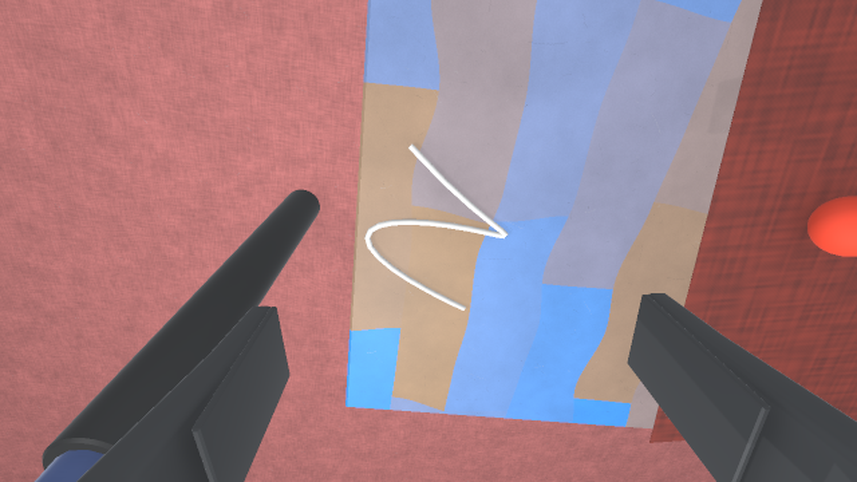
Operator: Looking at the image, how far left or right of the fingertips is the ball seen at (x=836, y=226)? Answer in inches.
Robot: right: 10.8 in
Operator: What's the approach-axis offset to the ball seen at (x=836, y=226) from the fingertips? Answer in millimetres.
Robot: about 152 mm
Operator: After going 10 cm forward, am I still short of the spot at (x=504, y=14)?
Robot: yes
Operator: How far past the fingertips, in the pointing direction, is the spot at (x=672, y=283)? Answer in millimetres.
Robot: about 185 mm
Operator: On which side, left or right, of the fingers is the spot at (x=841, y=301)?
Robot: right
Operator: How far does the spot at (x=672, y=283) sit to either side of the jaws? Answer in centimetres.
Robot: right: 19.7 cm
